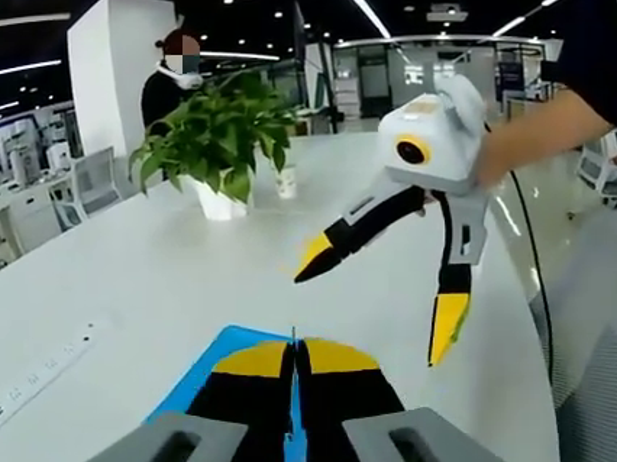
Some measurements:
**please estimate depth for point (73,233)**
0.770 m

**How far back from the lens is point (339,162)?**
1.136 m

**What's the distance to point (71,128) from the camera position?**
4.482 m

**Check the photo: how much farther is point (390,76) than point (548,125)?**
4.925 m

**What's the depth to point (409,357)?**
0.310 m

